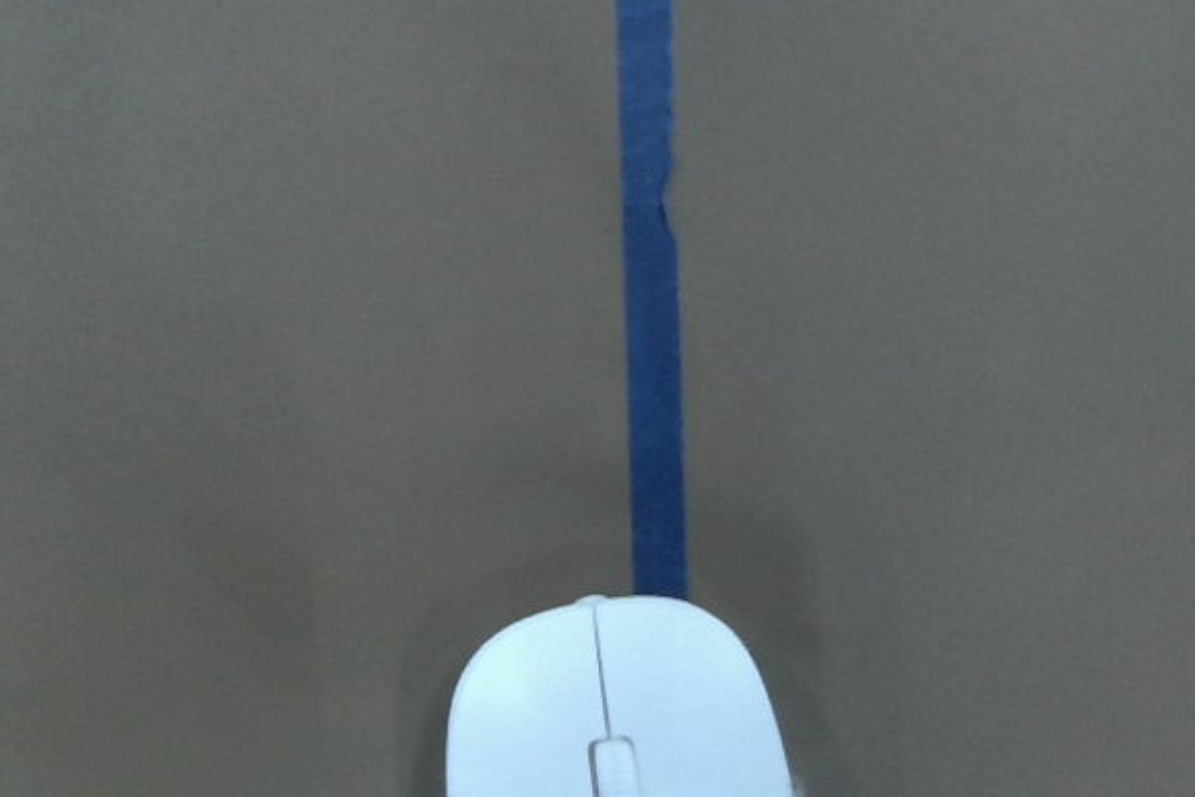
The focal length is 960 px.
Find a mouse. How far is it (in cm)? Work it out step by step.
Position in the image: (603, 694)
Opposite edges: (453, 696), (766, 696)
Size in pixels = 766 − 453 = 313 px
True size ≈ 5.2 cm
Distance from the camera = focal length × true size ÷ size in pixels = 960 × 5.2 ÷ 313 = 15.9 cm
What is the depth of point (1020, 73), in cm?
18.0
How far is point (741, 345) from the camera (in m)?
0.18
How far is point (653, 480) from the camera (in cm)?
18.0
